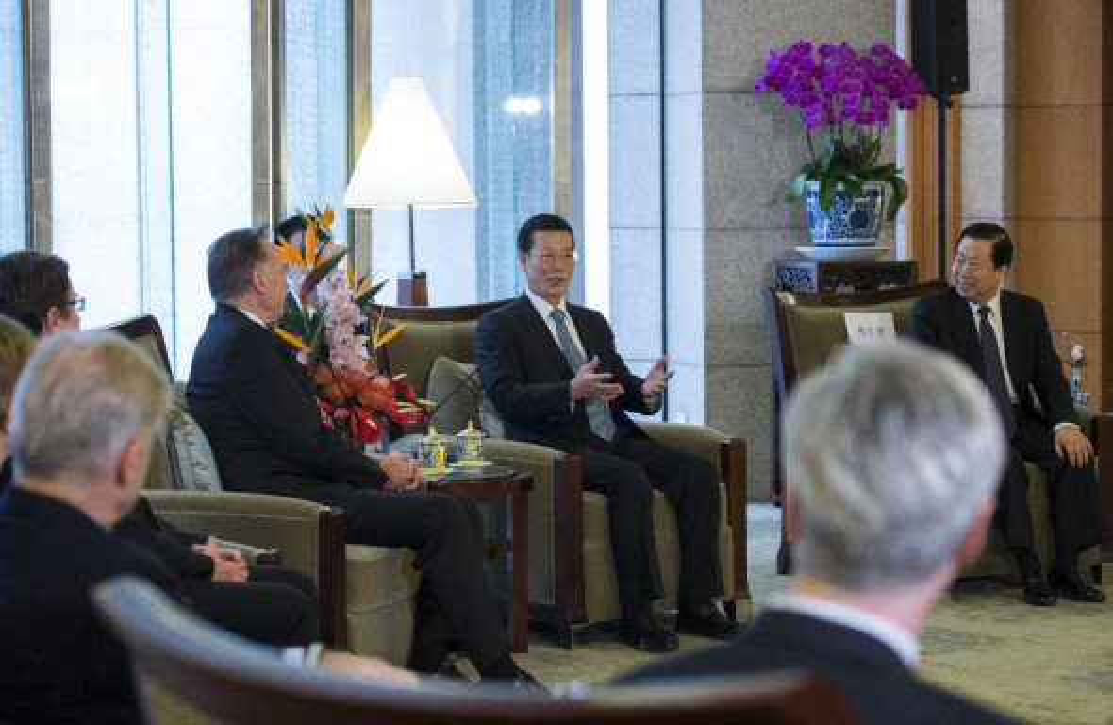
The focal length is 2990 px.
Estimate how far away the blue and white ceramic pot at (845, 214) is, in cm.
1172.3
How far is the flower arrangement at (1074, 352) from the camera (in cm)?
1066.8
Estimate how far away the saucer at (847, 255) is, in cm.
1172.3
